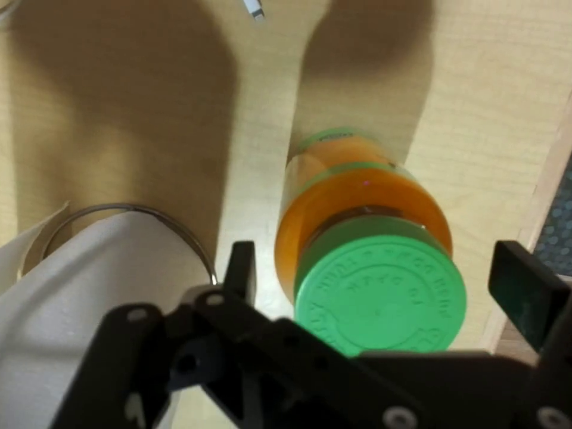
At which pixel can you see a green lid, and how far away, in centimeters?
(382, 297), 17.1 centimeters
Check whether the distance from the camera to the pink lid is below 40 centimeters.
No pink lid in this image
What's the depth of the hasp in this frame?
Can't see any hasp
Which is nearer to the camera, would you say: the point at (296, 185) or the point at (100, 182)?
The point at (296, 185)
